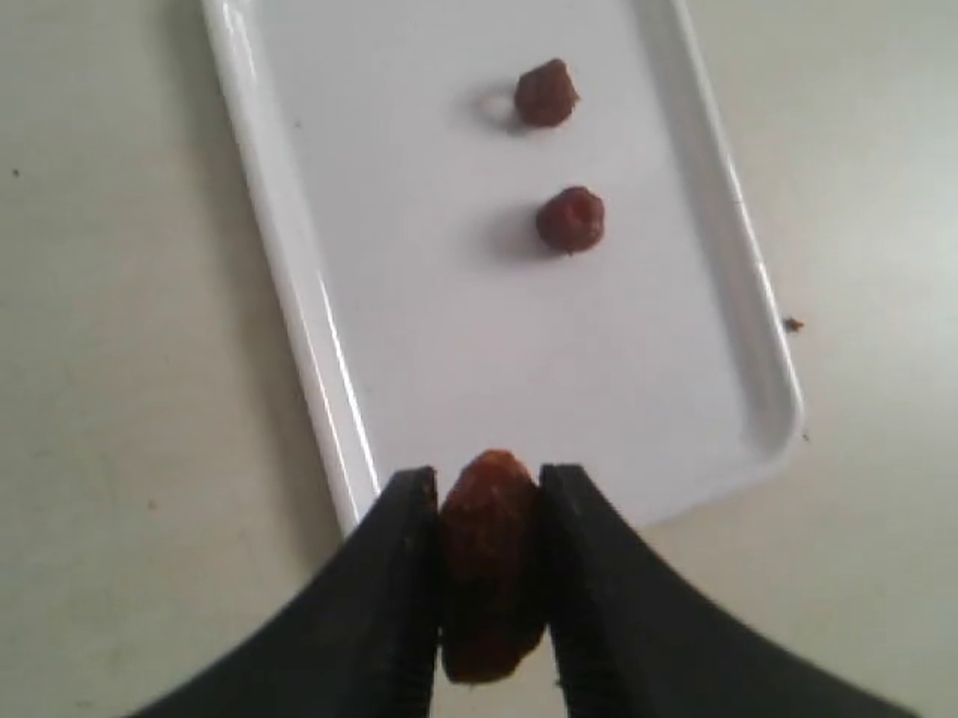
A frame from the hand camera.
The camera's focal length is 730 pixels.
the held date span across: 14 mm
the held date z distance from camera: 102 mm
